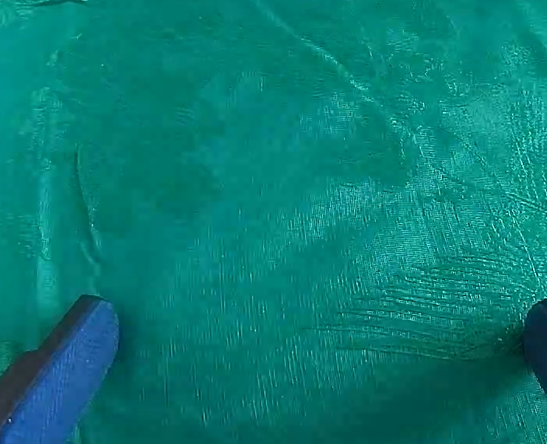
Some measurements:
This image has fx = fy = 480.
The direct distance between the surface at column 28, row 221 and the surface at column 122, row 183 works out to 3.3 centimetres.
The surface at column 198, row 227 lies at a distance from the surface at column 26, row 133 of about 7.7 centimetres.
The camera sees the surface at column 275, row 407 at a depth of 10.6 centimetres.
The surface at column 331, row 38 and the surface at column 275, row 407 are 12.5 centimetres apart.
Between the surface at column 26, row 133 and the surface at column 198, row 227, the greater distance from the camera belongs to the surface at column 26, row 133.
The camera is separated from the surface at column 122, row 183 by 13.9 centimetres.
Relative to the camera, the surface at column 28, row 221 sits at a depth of 13.5 centimetres.
